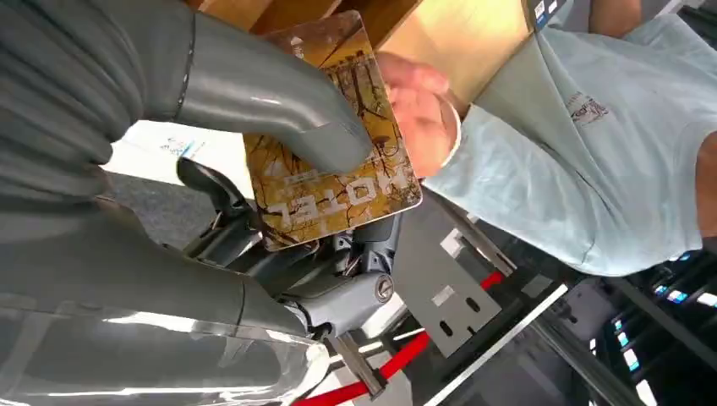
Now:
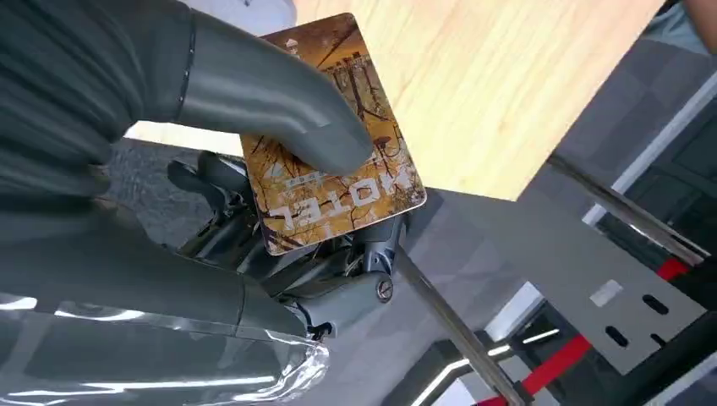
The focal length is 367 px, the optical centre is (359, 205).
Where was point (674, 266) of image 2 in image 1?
[495, 276]
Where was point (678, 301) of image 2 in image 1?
[486, 302]
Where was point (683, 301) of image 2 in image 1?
[489, 302]
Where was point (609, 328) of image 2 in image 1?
[442, 322]
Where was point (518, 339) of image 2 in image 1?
[389, 336]
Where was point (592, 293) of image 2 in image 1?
[434, 295]
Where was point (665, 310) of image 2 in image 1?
[478, 309]
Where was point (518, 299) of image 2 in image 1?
[392, 301]
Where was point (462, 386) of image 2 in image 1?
[335, 376]
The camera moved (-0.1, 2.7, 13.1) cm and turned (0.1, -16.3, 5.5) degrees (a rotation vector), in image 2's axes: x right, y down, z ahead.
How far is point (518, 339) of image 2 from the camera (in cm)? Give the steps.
Match in image 1: (389, 336)
Lens distortion: small
Without the rotation = (389, 336) rotated by (-0.1, 16.3, -5.5) degrees = (513, 337)
Parallax in x = 513 - 518 = -5 px, too small to triangulate
Depth by eye: about 343.9 cm
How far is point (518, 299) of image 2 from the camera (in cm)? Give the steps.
Match in image 1: (392, 301)
Lens distortion: small
Without the rotation = (392, 301) rotated by (-0.1, 16.3, -5.5) degrees = (513, 300)
Parallax in x = 513 - 518 = -5 px, too small to triangulate
Depth by eye: about 315.9 cm
